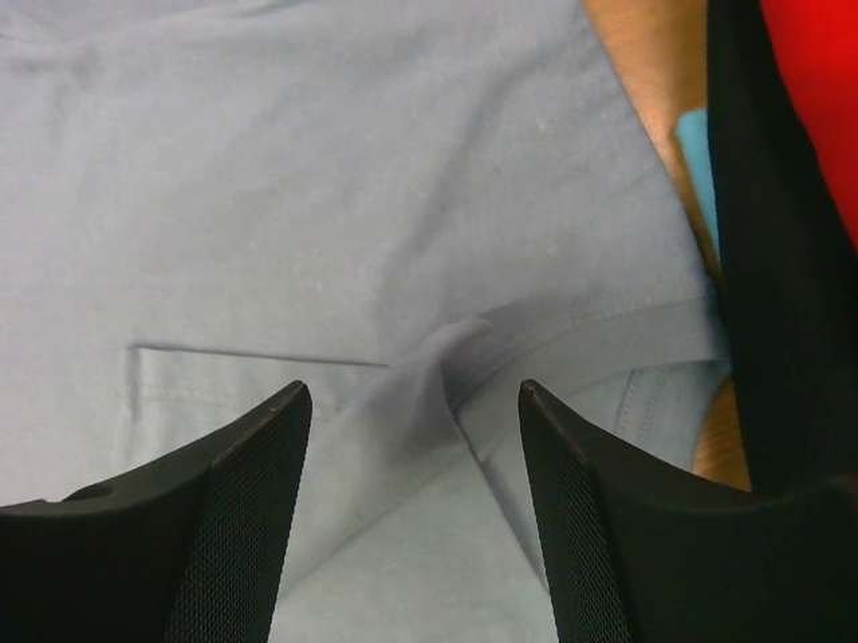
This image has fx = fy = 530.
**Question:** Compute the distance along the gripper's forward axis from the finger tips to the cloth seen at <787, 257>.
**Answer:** 2.1 cm

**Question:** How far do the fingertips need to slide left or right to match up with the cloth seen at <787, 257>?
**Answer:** right: 10.1 cm

